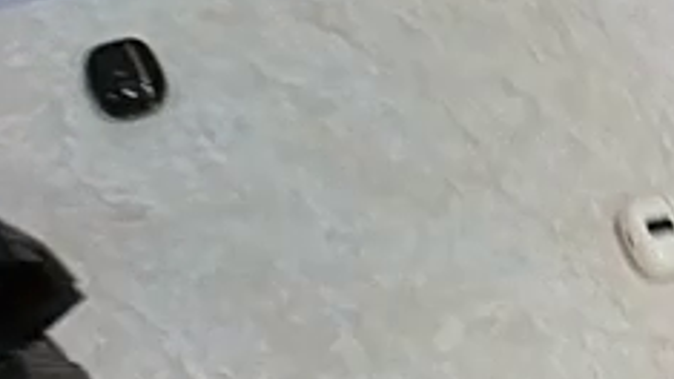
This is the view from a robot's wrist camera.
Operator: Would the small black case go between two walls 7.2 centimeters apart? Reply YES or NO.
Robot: YES.
